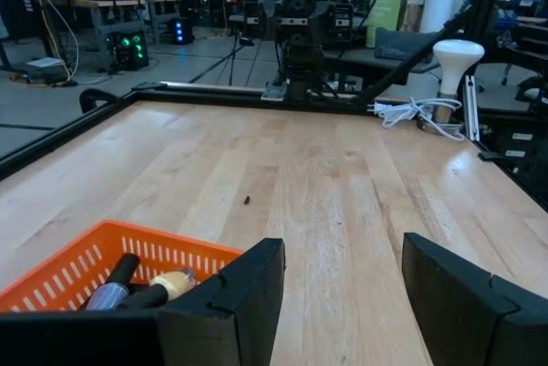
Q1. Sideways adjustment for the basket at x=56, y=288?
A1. Approximately 196 mm left.

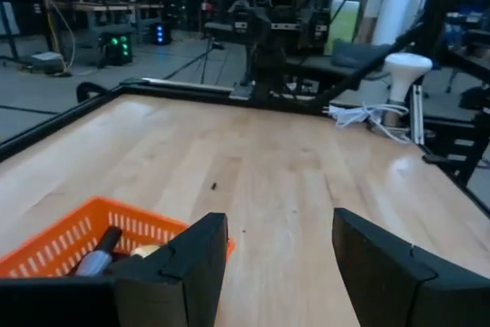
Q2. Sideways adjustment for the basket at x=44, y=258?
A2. Approximately 184 mm left.

